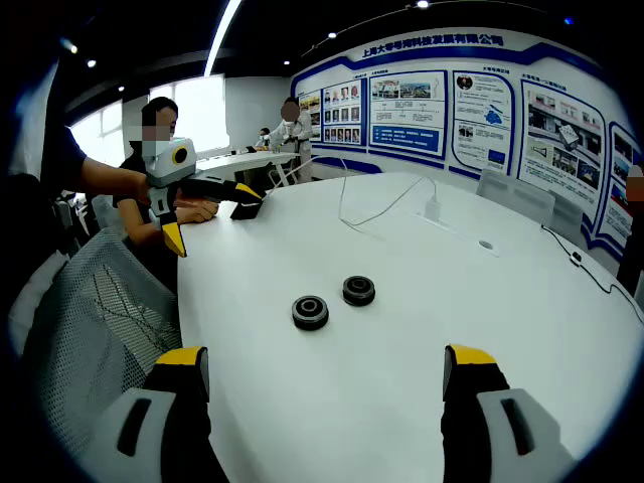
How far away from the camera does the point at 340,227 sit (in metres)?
0.473

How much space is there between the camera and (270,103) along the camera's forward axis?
136.31 inches

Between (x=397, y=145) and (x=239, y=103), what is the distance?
3142mm

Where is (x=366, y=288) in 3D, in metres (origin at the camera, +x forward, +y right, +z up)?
(0.270, 0.053, -0.051)

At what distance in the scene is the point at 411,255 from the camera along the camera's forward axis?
0.375m

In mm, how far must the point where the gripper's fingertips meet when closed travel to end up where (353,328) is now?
117

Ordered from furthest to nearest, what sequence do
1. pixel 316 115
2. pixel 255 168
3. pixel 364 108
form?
pixel 316 115 > pixel 364 108 > pixel 255 168

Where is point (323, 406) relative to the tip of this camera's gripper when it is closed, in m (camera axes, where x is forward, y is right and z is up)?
(0.028, -0.006, -0.079)

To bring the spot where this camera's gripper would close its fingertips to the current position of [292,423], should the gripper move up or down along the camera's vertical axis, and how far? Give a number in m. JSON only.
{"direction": "down", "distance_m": 0.088}

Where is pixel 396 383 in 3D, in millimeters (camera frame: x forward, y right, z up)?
(170, 69, -131)

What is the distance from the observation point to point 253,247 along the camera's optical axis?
401 mm

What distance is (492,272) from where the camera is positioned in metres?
0.317

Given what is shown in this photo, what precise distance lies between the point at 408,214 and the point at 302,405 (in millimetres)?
522

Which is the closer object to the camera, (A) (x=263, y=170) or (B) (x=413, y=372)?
(B) (x=413, y=372)

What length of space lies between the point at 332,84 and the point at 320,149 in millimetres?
1192

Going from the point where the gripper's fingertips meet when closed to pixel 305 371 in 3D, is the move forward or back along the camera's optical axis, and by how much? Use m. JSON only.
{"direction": "forward", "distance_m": 0.061}

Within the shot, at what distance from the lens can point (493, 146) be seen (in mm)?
1335

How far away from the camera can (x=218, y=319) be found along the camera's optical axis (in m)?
0.239

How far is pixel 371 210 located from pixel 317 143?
11.005 feet

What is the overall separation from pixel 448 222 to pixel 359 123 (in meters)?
2.631

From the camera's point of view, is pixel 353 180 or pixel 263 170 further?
pixel 263 170

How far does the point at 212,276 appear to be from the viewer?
316 mm

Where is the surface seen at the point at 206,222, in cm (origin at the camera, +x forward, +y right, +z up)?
(52.0, -32.9, 7.3)

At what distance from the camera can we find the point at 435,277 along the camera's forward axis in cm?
31.4

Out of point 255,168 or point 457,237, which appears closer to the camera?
point 457,237

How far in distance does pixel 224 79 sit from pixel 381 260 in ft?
14.903

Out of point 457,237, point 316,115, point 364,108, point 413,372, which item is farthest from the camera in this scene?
point 316,115
